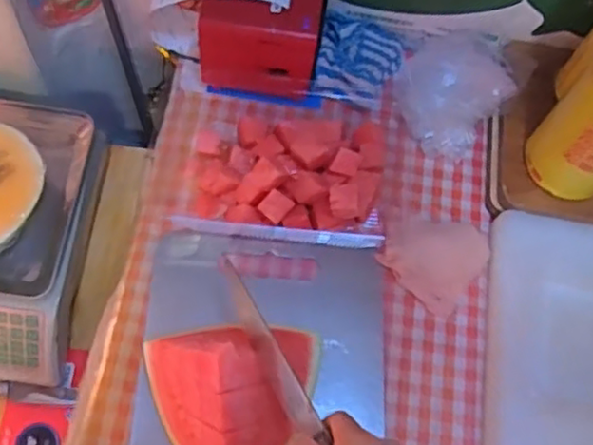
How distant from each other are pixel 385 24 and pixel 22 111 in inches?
18.32

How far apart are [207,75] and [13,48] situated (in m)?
0.25

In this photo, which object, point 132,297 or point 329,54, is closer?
point 132,297

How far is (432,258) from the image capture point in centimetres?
68.4

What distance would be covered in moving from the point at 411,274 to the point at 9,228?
1.390ft

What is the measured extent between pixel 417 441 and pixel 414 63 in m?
0.41

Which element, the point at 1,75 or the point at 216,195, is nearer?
the point at 216,195

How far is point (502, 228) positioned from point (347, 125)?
20.4 cm

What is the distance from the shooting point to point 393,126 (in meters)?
0.76

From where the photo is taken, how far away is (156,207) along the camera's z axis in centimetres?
69.8

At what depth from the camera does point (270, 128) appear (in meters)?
0.73

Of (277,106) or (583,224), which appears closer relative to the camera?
(583,224)

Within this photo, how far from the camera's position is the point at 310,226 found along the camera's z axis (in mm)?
666

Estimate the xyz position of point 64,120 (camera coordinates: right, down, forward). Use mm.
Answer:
(-310, -136, 849)

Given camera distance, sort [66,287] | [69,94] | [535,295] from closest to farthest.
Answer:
[535,295], [66,287], [69,94]

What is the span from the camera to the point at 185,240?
0.67m

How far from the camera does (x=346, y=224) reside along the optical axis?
27.49 inches

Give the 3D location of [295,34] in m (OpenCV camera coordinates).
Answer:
(-0.003, -0.189, 0.658)

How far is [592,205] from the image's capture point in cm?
69.6

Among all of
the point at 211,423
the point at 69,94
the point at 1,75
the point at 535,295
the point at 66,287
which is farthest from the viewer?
the point at 69,94

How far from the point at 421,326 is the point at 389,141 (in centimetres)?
21.7

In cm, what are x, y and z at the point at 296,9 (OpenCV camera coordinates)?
(-0.2, -21.9, 67.0)

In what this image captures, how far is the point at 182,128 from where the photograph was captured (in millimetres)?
738
